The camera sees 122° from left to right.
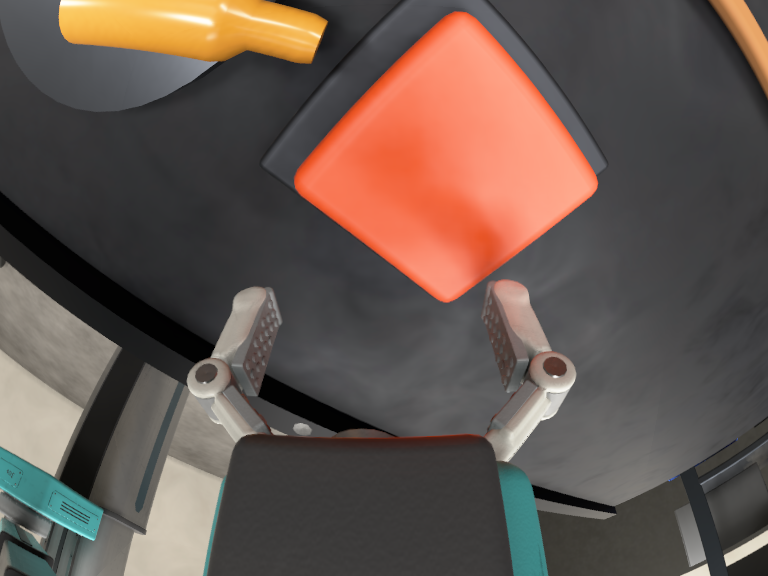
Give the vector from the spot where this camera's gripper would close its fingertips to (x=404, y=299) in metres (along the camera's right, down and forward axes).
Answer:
(0.011, 0.002, 0.057)

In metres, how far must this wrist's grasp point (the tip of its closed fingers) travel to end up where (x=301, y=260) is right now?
0.058

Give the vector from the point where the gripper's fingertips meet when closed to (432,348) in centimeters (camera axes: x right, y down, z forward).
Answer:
(2.9, 3.0, 8.1)

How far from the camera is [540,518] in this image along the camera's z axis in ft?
10.786

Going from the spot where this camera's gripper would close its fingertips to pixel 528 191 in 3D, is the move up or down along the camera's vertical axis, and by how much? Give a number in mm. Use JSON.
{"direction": "up", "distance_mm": 34}

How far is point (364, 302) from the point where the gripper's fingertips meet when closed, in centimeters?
5.9

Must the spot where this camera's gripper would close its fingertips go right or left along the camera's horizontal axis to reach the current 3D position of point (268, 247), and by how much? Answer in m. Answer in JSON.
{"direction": "left", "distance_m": 0.051}

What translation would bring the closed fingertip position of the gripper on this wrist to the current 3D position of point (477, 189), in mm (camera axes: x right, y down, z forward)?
(30, -34, -16)

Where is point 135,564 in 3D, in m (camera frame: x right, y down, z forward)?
(-1.877, 2.089, 1.690)

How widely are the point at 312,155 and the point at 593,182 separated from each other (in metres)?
0.090

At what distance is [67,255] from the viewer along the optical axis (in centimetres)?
15.2

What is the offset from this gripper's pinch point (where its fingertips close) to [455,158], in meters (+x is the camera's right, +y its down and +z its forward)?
(0.022, -0.041, -0.022)

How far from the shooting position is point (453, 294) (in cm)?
13.1

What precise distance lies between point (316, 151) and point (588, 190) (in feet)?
0.286

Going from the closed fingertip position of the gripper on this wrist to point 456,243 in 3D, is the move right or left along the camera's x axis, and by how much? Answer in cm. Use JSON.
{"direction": "right", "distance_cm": 2.5}

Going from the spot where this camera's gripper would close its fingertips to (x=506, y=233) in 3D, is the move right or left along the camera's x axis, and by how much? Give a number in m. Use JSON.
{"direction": "right", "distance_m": 0.042}

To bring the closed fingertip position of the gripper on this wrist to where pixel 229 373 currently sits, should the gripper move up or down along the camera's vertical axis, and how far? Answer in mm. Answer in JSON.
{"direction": "down", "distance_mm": 19}

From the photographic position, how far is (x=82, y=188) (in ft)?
0.433

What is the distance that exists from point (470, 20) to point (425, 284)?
87 millimetres

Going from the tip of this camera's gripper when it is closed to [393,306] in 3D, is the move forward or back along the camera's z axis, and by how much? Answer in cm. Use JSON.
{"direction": "forward", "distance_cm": 6.0}
